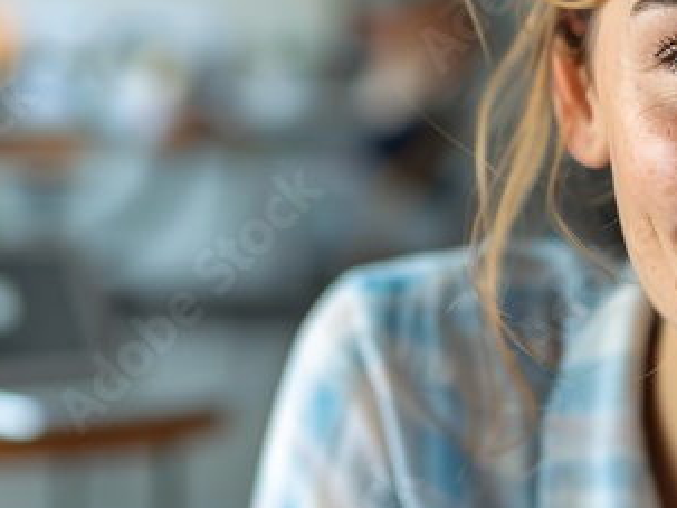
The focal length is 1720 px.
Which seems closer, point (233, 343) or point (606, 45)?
point (606, 45)

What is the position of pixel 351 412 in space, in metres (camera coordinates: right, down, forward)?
(0.01, 0.11, 1.20)

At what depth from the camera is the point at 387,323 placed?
1.22m

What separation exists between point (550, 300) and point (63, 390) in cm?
145

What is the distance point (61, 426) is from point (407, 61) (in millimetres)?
4273

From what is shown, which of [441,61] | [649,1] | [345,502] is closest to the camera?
[649,1]

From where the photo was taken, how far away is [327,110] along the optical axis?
6.82 metres

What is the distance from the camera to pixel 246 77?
7.38 meters

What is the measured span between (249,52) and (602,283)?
6328 millimetres

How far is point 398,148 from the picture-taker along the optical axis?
590cm

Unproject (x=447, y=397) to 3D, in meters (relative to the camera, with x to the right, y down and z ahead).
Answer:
(0.08, 0.10, 1.20)

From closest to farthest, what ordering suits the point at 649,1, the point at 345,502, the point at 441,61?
the point at 649,1, the point at 345,502, the point at 441,61

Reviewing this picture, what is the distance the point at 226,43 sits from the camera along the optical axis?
752 cm

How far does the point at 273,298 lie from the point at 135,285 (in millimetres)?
591

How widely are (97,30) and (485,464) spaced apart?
21.5 feet

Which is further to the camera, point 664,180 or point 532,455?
point 532,455

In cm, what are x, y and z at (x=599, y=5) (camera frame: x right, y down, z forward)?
(15, -15, 101)

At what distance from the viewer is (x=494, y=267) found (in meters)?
1.17

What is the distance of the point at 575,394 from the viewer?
46.7 inches

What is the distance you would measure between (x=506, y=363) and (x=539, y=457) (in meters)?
0.07

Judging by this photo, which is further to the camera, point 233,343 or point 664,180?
point 233,343

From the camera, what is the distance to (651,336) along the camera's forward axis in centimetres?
119

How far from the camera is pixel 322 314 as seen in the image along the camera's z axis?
4.10 feet
